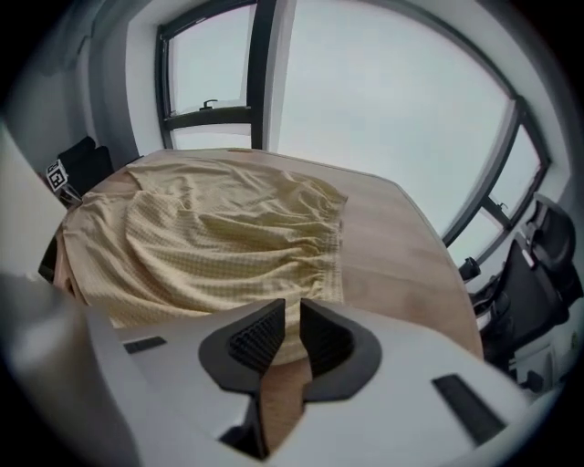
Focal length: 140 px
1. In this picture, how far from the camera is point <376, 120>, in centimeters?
It's 56.8 centimeters away.
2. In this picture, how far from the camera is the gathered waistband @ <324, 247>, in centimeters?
It's 18.5 centimeters away.
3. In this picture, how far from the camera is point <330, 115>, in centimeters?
It's 62.1 centimeters away.
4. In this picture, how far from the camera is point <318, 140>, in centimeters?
It's 73.2 centimeters away.
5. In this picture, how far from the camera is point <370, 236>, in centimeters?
It's 22.0 centimeters away.
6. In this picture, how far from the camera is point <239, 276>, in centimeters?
It's 14.0 centimeters away.
